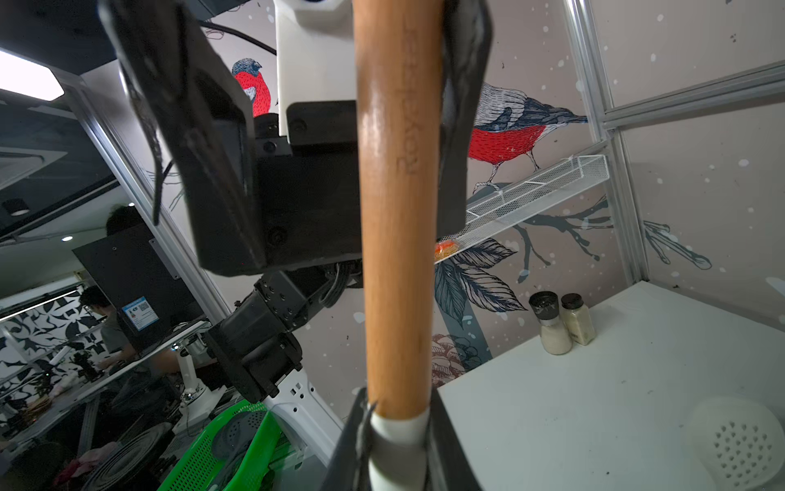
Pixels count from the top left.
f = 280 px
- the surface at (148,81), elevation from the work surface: 56.4 centimeters
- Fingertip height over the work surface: 46.3 centimeters
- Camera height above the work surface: 52.9 centimeters
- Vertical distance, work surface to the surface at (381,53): 54.7 centimeters
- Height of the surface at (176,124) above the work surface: 55.8 centimeters
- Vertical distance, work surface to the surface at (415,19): 55.0 centimeters
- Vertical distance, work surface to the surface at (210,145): 55.2 centimeters
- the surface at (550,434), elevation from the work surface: 0.0 centimeters
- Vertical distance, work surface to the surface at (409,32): 54.8 centimeters
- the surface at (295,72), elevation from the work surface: 58.9 centimeters
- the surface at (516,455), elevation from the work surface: 0.0 centimeters
